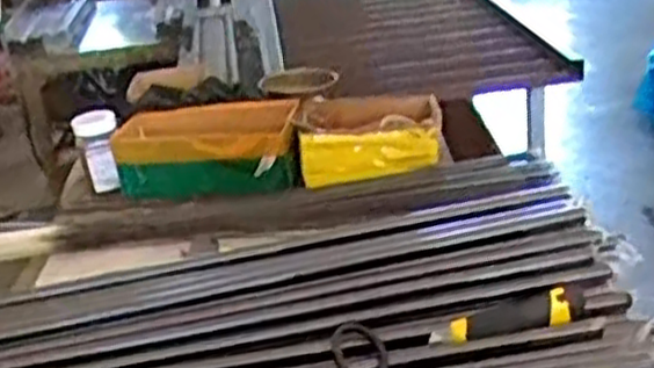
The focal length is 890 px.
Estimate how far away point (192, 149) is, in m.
1.274
